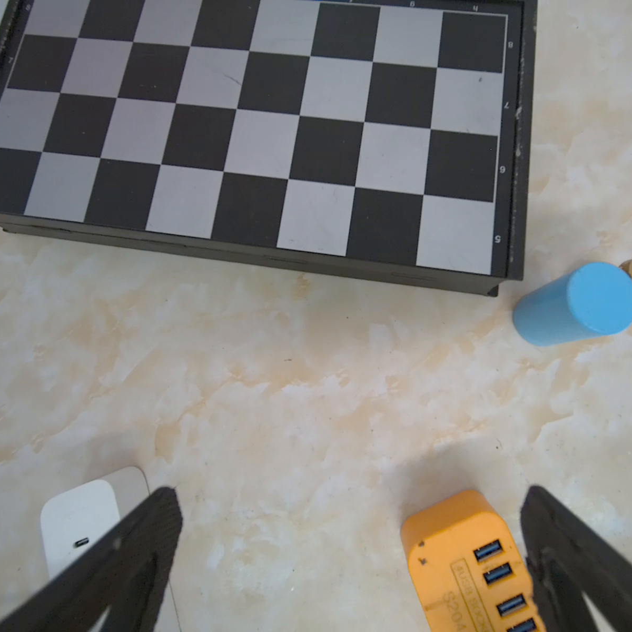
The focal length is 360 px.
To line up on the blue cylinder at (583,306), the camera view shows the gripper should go up.
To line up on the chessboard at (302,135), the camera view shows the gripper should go up.
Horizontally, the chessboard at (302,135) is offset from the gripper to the left.
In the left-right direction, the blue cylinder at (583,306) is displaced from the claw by 96 mm right.
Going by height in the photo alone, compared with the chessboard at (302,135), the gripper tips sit lower.
